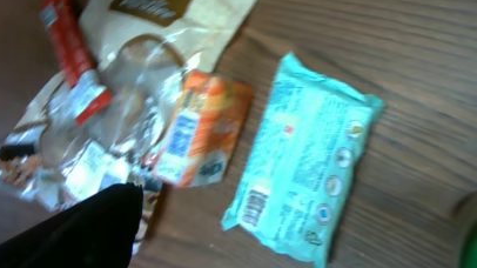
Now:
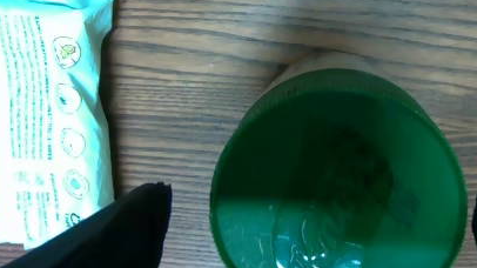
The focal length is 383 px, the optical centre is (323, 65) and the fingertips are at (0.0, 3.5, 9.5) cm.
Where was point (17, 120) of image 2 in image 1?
[305, 159]
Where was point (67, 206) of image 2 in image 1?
[311, 226]
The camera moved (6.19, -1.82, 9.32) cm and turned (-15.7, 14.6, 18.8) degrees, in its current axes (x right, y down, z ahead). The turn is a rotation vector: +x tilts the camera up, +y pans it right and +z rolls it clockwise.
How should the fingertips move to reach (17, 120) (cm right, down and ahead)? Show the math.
Match in image 1: (305, 159)
Lens distortion: small
With the camera's turn undone = (305, 159) rotated by (15.7, -14.6, -18.8) degrees = (222, 72)
Disparity in x = 222 − 17 = 205 px
Pixels from centre = 222 − 323 = -101 px
Depth = (focal length × move right − pixels from centre × move ahead) / disparity = (383 × 6.19 − (-101) × 9.32) / 205 = (2370.77 − (-941.32)) / 205 = 3312.09 / 205 = 16.2 cm
Right of the camera ≈ -13.2 cm
Down from the camera ≈ 2.4 cm
Offset = (right, down, depth) − fingertips = (-13.2, 2.4, 16.2) − (0.0, 3.5, 9.5) = (-13.2, -1.1, 6.7) cm
Between the fingers? no
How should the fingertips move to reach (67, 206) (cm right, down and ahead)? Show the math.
Match in image 1: (311, 226)
Lens distortion: small
With the camera's turn undone = (311, 226) rotated by (15.7, -14.6, -18.8) degrees = (251, 127)
Disparity in x = 251 − 67 = 184 px
Pixels from centre = 251 − 323 = -72 px
Depth = (focal length × move right − pixels from centre × move ahead) / disparity = (383 × 6.19 − (-72) × 9.32) / 184 = (2370.77 − (-671.04)) / 184 = 3041.81 / 184 = 16.5 cm
Right of the camera ≈ -11.2 cm
Down from the camera ≈ 6.2 cm
Offset = (right, down, depth) − fingertips = (-11.2, 6.2, 16.5) − (0.0, 3.5, 9.5) = (-11.2, 2.7, 7.0) cm
Between the fingers? no
